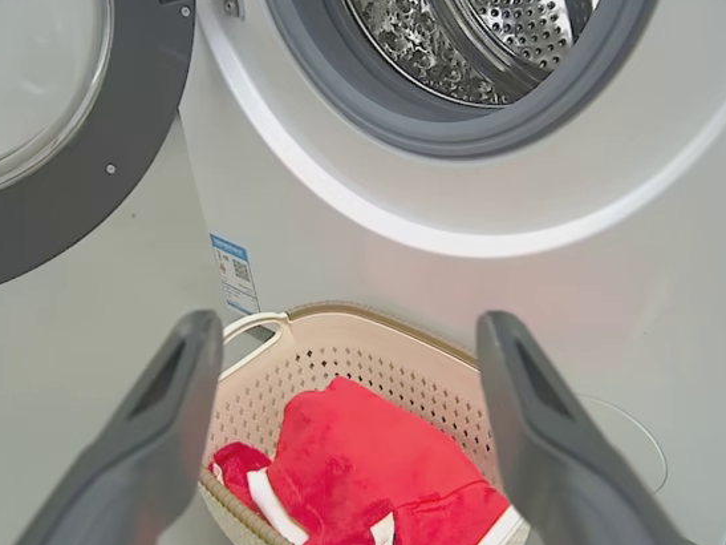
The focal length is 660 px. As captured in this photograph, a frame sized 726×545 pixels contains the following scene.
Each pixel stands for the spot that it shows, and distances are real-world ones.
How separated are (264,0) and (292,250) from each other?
0.225 m

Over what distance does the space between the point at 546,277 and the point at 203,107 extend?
1.201 ft

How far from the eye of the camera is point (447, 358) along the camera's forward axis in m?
0.543

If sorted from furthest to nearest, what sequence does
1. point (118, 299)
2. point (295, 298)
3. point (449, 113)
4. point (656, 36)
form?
point (118, 299) → point (295, 298) → point (449, 113) → point (656, 36)

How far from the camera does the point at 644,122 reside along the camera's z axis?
41.1 centimetres

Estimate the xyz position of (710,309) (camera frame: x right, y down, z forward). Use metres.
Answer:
(0.218, 0.023, 0.422)

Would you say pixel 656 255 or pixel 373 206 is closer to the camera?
pixel 656 255

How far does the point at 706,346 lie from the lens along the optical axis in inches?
17.05

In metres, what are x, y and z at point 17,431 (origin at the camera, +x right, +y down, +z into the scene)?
(-0.391, 0.178, 0.699)

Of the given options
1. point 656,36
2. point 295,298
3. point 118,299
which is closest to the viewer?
point 656,36

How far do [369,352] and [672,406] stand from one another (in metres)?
0.247

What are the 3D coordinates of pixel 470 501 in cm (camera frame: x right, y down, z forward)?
(6.9, 15.0, 42.1)

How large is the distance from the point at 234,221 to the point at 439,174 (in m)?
0.268

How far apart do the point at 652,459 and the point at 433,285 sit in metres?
0.215

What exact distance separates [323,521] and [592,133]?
316 millimetres

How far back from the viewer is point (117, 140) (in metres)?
0.514

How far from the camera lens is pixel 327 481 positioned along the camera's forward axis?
0.460m

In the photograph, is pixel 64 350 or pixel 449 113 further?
pixel 64 350

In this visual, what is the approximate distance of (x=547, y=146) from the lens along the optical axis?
457 millimetres

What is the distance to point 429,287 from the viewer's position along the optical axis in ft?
1.805

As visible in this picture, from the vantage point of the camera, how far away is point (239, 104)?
1.904 feet

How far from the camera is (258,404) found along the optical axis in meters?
0.579

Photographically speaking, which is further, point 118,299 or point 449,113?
point 118,299
